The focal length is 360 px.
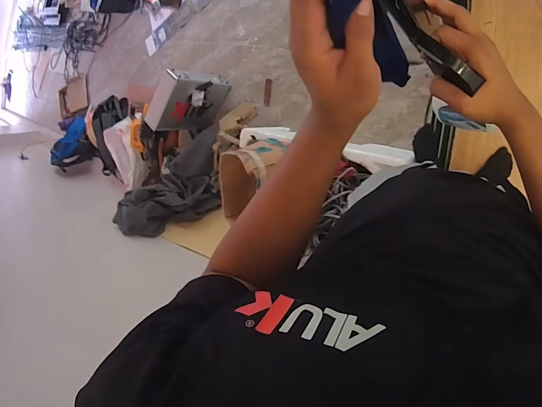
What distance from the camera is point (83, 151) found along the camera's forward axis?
2.257m

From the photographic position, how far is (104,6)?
1.967 m

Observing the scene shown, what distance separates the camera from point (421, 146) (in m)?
1.265

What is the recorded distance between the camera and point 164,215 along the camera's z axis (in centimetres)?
170.3

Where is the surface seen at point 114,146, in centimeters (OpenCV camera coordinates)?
(-93.2, -29.6, 192.8)

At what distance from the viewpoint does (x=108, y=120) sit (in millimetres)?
2102

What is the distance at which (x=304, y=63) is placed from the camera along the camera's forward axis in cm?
25.5

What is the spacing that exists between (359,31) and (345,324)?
207 millimetres

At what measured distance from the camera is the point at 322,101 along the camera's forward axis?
0.281 m

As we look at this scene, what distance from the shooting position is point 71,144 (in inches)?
88.90

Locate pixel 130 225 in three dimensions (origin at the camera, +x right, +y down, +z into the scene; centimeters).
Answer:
(-64.4, 11.7, 153.0)

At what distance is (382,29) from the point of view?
0.777 ft

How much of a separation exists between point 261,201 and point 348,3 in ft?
0.678

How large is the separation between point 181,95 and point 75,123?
1526 mm

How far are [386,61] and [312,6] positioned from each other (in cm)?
7.8

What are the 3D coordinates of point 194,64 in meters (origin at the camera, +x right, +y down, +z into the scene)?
(-0.480, -0.793, 1.958)
